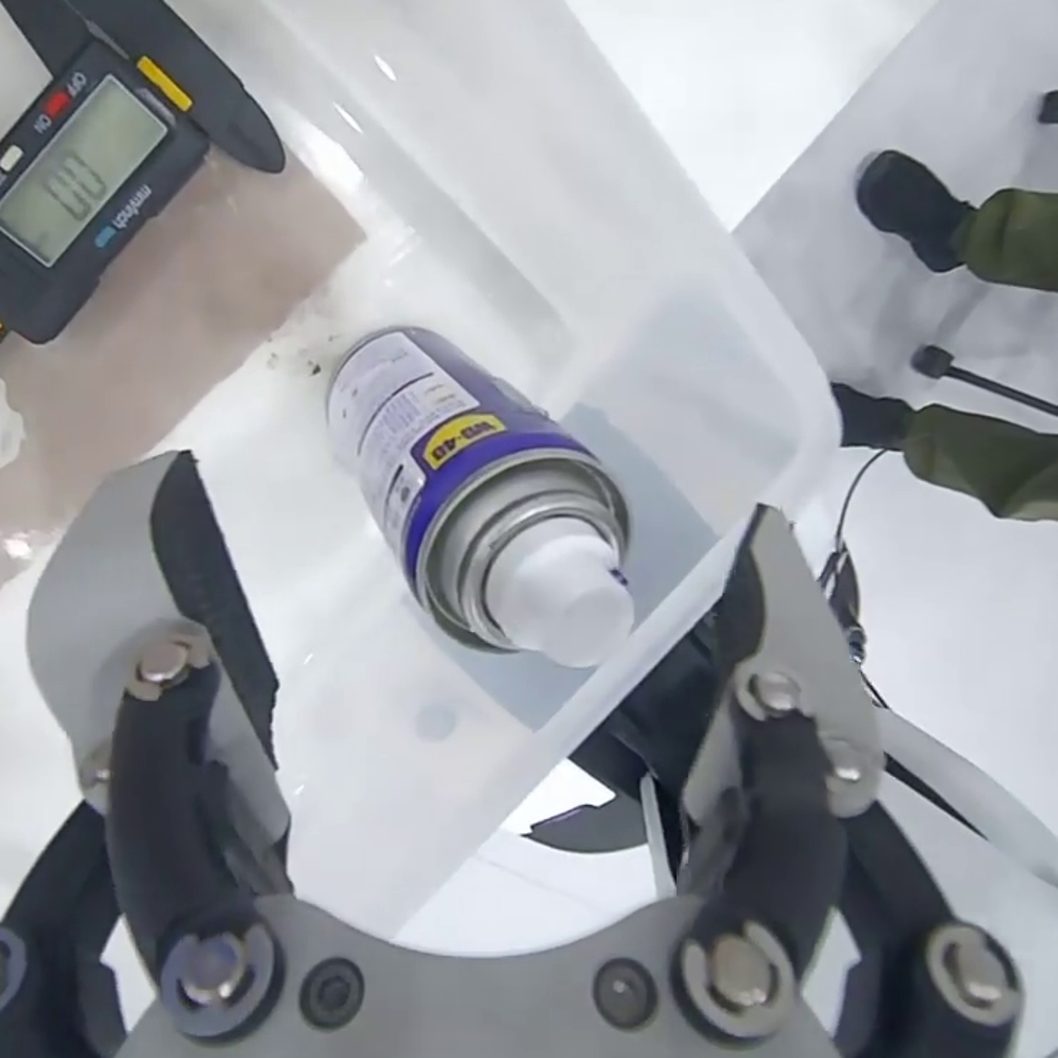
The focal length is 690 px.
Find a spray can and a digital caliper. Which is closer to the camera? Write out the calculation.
Spray can: pixel (501, 518), depth ≈ 11.6 cm
Digital caliper: pixel (22, 239), depth ≈ 14.2 cm
Depths: 11.6 < 14.2
Answer: spray can
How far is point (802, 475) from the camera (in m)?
0.142
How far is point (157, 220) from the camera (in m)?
0.163
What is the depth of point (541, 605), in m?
0.111
